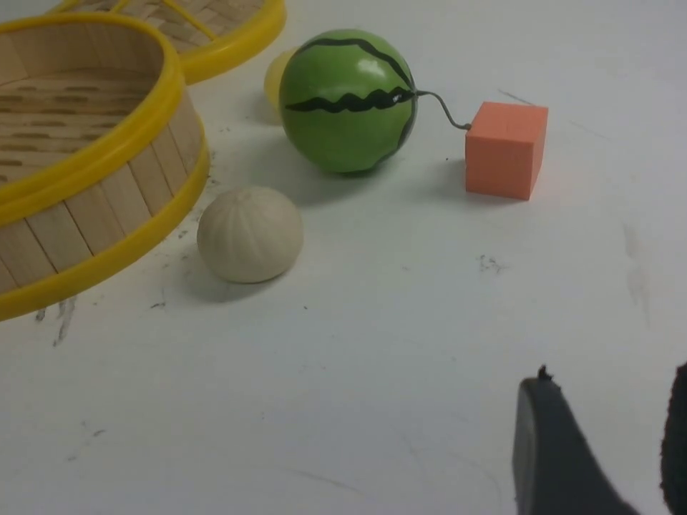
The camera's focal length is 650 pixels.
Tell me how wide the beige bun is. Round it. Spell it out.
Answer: Five centimetres.
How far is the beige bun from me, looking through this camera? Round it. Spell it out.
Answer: Thirty centimetres.
